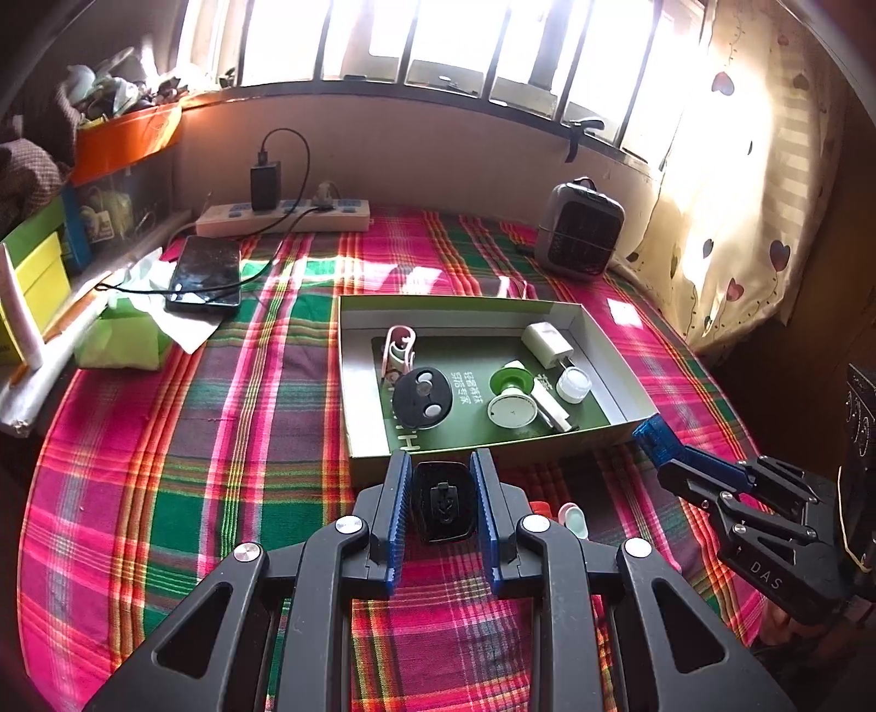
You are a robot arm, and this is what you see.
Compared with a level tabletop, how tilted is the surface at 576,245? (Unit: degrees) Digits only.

85

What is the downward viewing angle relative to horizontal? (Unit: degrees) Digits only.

42

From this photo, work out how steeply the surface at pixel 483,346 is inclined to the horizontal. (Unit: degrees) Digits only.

2

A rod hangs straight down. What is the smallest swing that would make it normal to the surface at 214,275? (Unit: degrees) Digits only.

17

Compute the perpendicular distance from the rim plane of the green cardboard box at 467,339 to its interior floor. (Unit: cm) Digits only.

3.4

